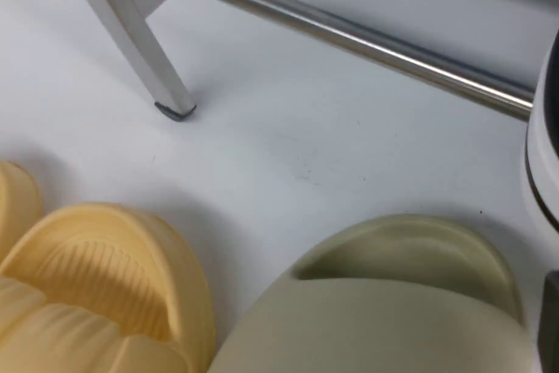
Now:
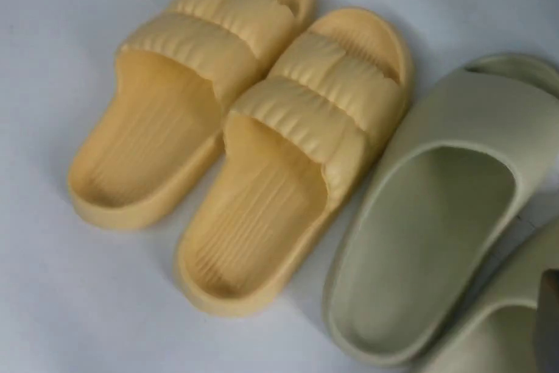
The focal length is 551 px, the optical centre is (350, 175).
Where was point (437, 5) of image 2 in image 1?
[253, 160]
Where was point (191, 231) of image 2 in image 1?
out of view
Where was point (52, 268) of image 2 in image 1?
out of view
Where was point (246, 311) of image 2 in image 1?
out of view
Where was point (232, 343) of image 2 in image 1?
out of view
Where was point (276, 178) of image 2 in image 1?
out of view
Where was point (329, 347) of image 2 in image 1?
out of view
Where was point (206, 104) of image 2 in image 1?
out of view
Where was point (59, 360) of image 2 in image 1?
out of view
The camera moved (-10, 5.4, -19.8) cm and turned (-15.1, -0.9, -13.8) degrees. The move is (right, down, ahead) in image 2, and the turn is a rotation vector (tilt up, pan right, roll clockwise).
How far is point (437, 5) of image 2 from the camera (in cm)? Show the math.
In image 1: (253, 160)
Lens distortion: small
Corrected for the turn = (253, 160) rotated by (15.1, 0.9, 13.8) degrees = (282, -12)
Parallax in x = 282 - 437 = -155 px
Pixels from centre = 282 - 350 = -68 px
Depth = (focal length * move right - pixels from centre * move ahead) / parallax = (551 * (-10) - (-68) * (-19.8)) / (-155) = (-5510 - 1346.4) / (-155) = -6856.4 / (-155) = 44.2 cm
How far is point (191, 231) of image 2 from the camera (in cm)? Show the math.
In image 1: out of view, so can't triangulate
Depth ~ 35.3 cm
